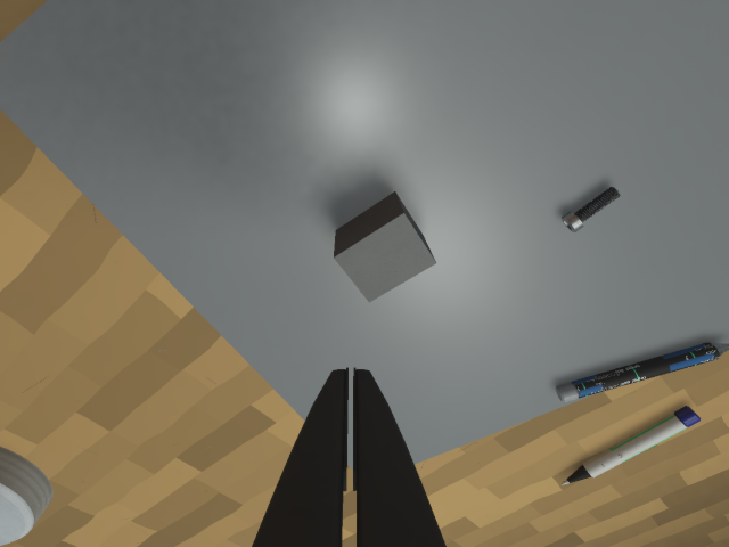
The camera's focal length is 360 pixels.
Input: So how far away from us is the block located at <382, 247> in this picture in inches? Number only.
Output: 5.6
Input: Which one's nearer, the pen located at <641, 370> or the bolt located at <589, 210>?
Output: bolt
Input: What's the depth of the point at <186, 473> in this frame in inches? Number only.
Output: 9.8
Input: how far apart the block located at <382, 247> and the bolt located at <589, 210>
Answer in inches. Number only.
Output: 3.9
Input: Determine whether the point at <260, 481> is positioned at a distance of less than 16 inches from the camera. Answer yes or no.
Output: yes
